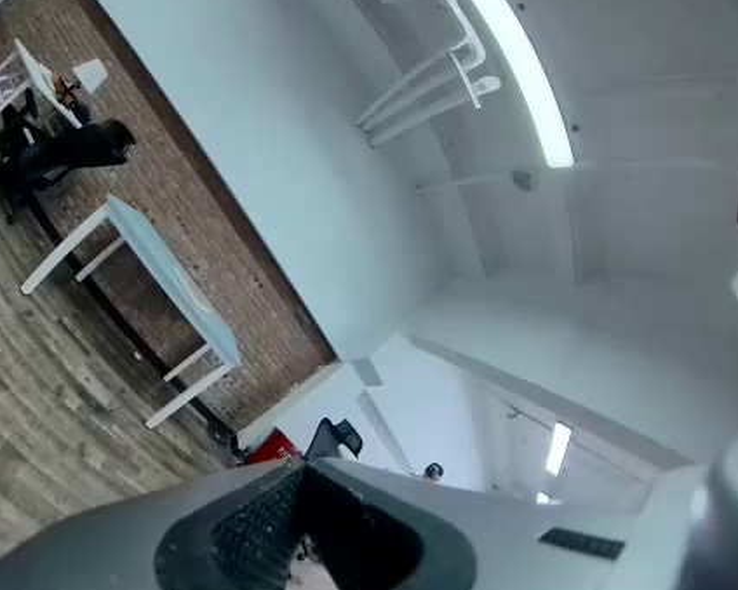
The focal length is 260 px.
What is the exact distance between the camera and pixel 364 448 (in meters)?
3.221

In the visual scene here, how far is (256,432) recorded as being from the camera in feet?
7.160

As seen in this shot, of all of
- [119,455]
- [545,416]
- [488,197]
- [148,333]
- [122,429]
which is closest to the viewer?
[119,455]

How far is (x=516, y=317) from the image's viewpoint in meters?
2.318

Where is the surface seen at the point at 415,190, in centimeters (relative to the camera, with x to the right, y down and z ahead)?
(52.7, -114.5, 289.6)

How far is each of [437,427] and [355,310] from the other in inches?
98.65

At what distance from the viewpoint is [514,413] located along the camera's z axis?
3.576m

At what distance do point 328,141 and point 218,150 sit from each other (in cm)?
98.6

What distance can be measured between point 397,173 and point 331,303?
5.068ft

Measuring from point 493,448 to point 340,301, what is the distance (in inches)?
194.47

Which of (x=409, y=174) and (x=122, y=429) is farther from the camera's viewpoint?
(x=409, y=174)

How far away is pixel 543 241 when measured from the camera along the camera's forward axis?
7.883 ft

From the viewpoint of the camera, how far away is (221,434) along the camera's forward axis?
2.044m

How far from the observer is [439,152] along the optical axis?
96.28 inches

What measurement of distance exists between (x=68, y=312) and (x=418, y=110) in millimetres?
3011

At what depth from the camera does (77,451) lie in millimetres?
562

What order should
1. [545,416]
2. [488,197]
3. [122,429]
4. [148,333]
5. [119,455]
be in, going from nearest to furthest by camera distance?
[119,455] < [122,429] < [148,333] < [488,197] < [545,416]

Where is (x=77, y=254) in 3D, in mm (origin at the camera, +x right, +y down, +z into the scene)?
(-2279, -418, 1315)

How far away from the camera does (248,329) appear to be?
222.1 cm

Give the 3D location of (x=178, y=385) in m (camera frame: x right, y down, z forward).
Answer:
(-1.708, 0.810, 1.882)

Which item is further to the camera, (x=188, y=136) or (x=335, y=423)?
(x=335, y=423)

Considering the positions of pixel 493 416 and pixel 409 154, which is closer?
pixel 409 154

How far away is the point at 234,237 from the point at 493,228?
2.608 meters
